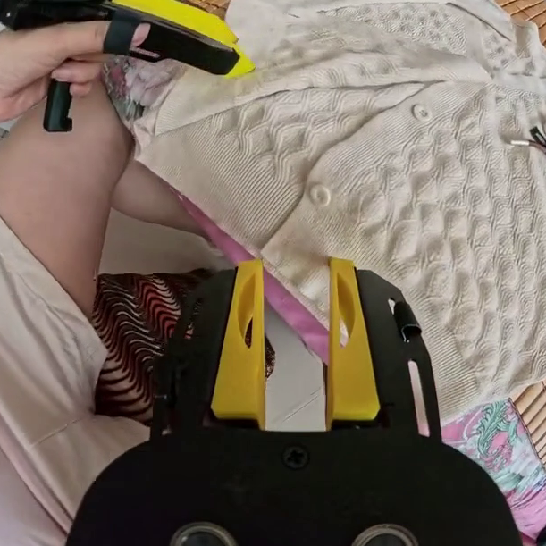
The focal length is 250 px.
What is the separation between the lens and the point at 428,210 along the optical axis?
16.2 centimetres

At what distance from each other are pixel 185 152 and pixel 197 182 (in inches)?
1.34

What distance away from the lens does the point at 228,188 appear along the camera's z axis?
0.620 feet

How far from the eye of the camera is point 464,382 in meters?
0.152

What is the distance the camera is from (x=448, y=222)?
160 millimetres

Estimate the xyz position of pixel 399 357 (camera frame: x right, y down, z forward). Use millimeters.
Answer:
(39, 27, 70)

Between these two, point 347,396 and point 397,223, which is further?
point 397,223

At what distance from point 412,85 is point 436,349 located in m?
0.231

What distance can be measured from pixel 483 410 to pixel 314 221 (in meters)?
0.232

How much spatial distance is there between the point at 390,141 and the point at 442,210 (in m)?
0.068

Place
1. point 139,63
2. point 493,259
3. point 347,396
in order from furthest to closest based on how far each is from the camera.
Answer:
point 139,63, point 493,259, point 347,396

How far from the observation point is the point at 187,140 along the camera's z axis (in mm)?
198

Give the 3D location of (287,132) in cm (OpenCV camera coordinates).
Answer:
(1.0, -11.1, 18.0)

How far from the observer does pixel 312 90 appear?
17.9 cm

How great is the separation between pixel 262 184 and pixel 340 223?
67mm

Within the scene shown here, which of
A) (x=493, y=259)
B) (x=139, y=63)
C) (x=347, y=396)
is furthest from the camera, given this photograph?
(x=139, y=63)

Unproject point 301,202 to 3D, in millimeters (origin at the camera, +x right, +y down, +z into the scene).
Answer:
(21, -51, 178)

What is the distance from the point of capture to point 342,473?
0.137 ft

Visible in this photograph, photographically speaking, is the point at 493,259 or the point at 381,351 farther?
the point at 493,259

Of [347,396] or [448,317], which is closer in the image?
[347,396]

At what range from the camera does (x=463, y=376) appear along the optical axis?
0.503 feet

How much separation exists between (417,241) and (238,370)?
15.7 centimetres

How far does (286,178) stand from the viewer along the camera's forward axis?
0.180m
